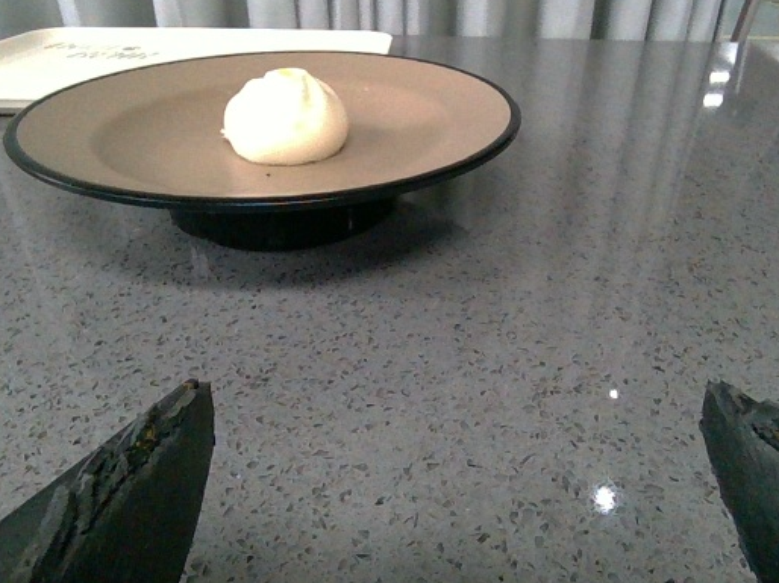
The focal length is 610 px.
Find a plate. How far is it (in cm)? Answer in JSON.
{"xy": [131, 137], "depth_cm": 29.5}
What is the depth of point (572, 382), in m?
0.19
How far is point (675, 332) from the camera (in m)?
0.21
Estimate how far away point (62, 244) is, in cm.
26.2
